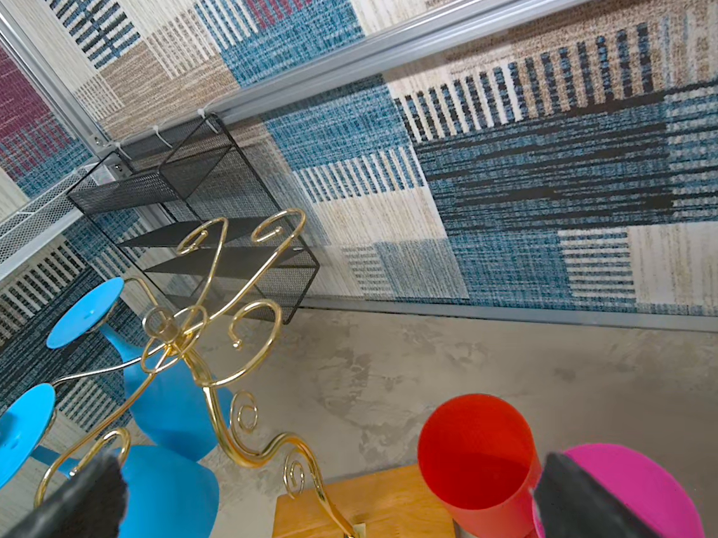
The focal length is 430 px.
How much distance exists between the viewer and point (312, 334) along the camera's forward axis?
77.0 cm

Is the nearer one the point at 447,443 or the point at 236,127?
the point at 447,443

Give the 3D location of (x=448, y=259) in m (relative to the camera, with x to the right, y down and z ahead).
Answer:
(0.131, -0.015, 0.649)

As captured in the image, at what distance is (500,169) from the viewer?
1.684ft

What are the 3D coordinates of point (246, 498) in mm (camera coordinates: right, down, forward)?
(-154, 287, 590)

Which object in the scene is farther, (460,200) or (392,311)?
(392,311)

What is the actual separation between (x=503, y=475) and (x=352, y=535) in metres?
0.183

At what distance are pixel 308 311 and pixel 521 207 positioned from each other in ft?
1.433

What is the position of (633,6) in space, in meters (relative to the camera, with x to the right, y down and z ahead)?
(0.229, -0.206, 0.360)

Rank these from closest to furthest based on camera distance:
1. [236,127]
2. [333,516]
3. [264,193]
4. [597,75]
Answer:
[597,75]
[333,516]
[236,127]
[264,193]

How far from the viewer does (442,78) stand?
1.528 ft

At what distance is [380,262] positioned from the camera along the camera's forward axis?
2.362 feet

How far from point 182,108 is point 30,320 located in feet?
1.515

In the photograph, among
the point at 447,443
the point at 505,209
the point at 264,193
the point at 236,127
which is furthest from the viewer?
the point at 264,193

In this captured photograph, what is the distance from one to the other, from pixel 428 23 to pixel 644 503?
37.2cm

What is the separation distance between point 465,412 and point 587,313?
0.992ft

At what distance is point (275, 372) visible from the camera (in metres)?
0.743

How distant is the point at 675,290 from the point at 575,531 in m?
0.538

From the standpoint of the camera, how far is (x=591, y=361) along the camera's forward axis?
0.519 meters

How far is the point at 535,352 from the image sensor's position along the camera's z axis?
0.558 metres

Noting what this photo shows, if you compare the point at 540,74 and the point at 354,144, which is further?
the point at 354,144

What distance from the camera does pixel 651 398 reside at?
46.5 cm

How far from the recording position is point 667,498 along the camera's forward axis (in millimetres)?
270
